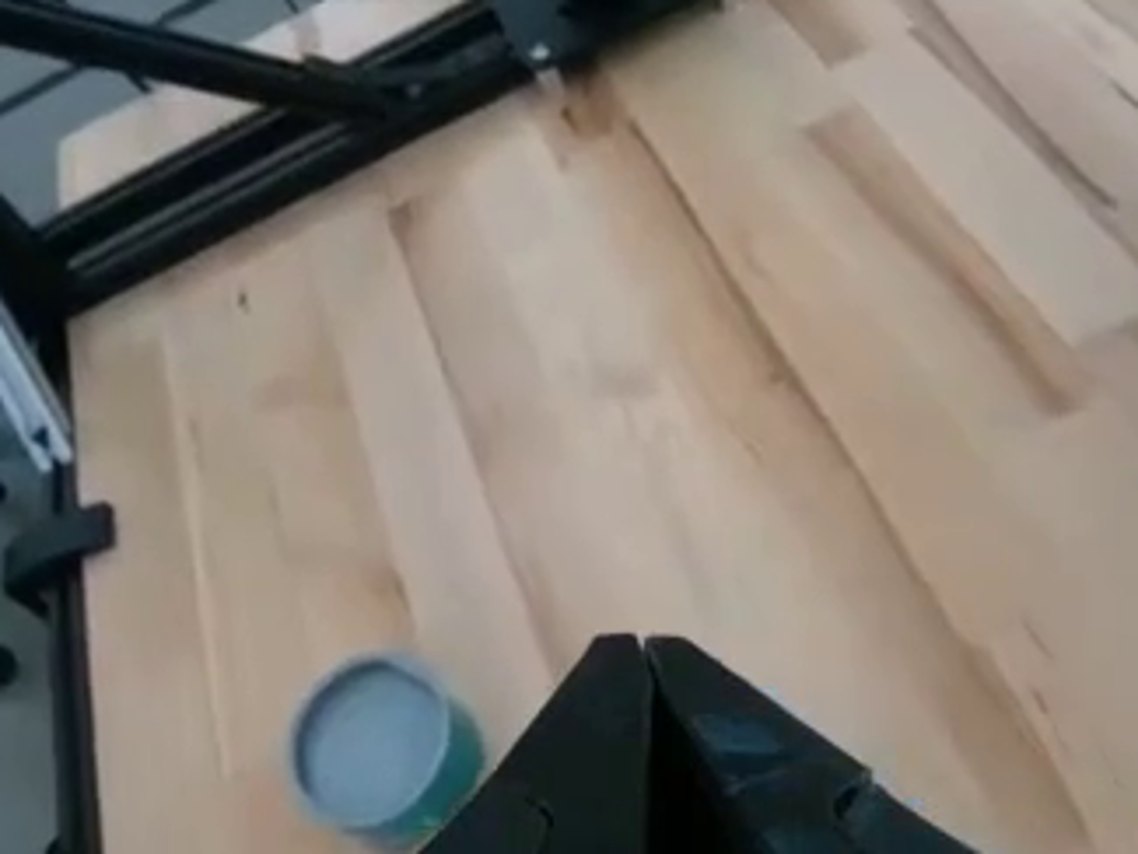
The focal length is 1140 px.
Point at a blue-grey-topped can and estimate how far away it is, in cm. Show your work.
Position in the image: (386, 743)
Opposite edges: (313, 809), (448, 697)
Size in the image = √((448 − 313)² + (809 − 697)²) = 175 px
Real size ≈ 6.1 cm
Depth = focal length × real size ÷ size in the image = 1140 × 6.1 ÷ 175 = 39.7 cm
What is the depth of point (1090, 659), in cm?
36.8
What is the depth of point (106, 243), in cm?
66.1
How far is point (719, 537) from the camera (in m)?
0.438
